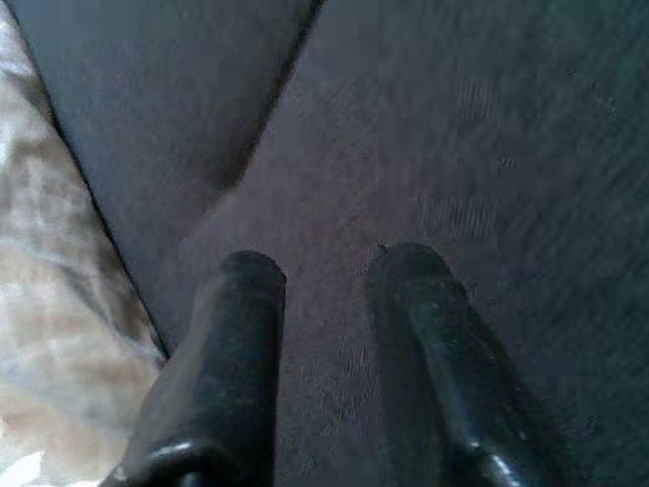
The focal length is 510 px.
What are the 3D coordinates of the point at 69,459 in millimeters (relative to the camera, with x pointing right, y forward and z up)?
(-116, 216, -98)

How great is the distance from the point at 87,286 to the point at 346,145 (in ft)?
0.59

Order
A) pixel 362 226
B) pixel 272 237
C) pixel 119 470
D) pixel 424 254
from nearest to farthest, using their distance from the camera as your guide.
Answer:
pixel 119 470, pixel 424 254, pixel 362 226, pixel 272 237

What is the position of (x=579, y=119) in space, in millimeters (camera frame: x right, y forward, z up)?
(59, 117, 29)

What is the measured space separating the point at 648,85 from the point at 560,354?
0.06m

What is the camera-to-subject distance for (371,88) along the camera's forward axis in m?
0.16

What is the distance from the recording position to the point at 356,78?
162 millimetres

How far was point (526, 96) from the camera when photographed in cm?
12.4

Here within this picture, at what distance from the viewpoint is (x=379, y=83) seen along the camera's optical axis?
155 mm

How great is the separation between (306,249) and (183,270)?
4.10 inches

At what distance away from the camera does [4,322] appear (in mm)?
226

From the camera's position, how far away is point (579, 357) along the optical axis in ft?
0.40

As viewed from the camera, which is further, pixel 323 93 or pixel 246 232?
pixel 246 232

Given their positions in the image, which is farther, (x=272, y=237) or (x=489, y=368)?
(x=272, y=237)

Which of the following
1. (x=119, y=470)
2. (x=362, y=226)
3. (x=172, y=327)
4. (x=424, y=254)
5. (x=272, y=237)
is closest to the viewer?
(x=119, y=470)

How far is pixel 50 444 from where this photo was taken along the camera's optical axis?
8.51 inches

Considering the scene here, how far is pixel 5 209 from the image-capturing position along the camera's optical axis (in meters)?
0.26

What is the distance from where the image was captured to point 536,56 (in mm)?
121

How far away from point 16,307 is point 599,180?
24.7cm

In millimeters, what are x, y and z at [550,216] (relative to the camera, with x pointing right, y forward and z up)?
(55, 124, 7)

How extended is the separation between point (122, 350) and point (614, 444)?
0.22 metres

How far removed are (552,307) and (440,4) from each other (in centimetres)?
8.5

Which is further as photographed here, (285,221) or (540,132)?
(285,221)
